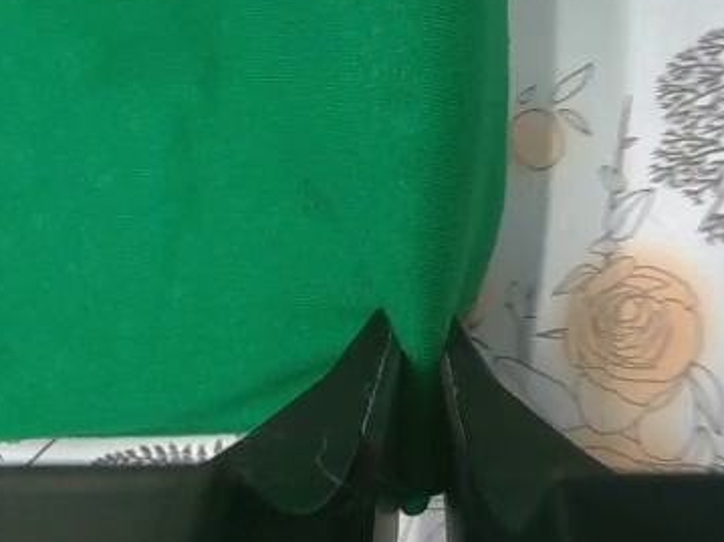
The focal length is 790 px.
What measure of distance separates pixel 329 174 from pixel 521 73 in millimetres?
44

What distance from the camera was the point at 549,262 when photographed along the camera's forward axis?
15.8 centimetres

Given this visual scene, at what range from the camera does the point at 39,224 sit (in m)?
0.200

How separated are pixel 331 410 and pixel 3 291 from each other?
5.42 inches

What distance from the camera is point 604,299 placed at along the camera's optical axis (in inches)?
6.07

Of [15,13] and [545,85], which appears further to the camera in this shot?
[15,13]

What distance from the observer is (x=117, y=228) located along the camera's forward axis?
192 millimetres

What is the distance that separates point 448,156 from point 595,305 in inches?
1.79

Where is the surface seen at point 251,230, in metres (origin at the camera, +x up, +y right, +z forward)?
(0.009, -0.024, 0.175)

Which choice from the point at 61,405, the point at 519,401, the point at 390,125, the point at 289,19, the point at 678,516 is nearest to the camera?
the point at 678,516

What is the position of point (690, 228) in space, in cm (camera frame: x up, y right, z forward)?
(0.8, 6.4, 14.8)

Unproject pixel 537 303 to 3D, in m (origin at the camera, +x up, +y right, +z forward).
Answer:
(-0.006, 0.036, 0.159)

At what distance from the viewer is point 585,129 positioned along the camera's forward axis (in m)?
0.155

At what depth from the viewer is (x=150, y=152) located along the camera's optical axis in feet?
0.614

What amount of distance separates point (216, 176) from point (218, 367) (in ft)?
0.141

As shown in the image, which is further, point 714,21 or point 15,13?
point 15,13

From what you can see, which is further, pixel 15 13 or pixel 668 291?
pixel 15 13

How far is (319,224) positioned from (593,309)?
0.192 feet

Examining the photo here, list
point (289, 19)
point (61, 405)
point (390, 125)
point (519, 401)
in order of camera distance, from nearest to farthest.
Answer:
point (519, 401) < point (390, 125) < point (289, 19) < point (61, 405)

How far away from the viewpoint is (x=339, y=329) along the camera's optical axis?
0.166 meters

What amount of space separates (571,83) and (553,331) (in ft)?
0.165

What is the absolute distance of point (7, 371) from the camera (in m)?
0.203

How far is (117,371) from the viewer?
19.2 centimetres
